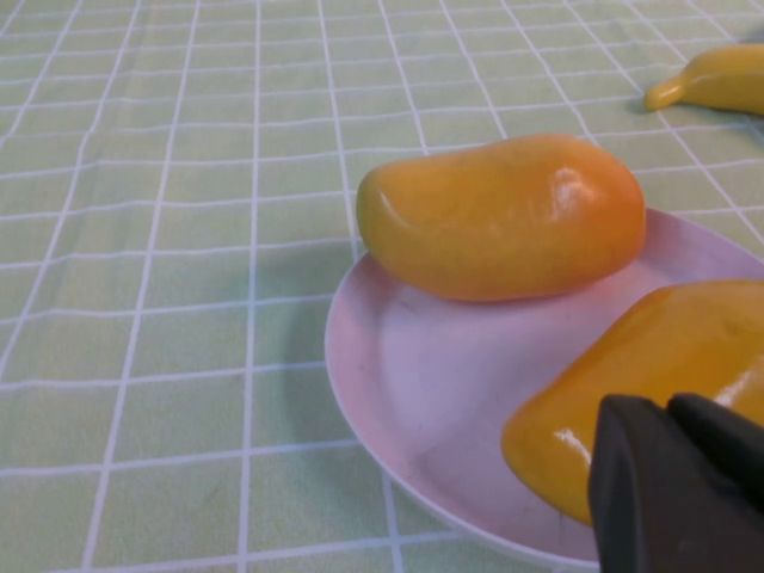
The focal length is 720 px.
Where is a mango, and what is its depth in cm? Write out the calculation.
Location: (537, 214)
Edges: (368, 249), (641, 194)
Span in the image = √((641 - 368)² + (249 - 194)²) = 278 px
Actual span ≈ 10.8 cm
Distance from the camera = focal length × actual span / span in the image = 720 × 10.8 / 278 = 28.0 cm
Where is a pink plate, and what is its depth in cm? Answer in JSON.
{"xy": [431, 373], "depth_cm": 27.9}
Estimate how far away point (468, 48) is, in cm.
50.3
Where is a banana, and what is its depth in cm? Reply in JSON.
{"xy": [722, 78], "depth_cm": 41.0}
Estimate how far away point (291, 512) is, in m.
0.238
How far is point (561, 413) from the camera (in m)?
0.208
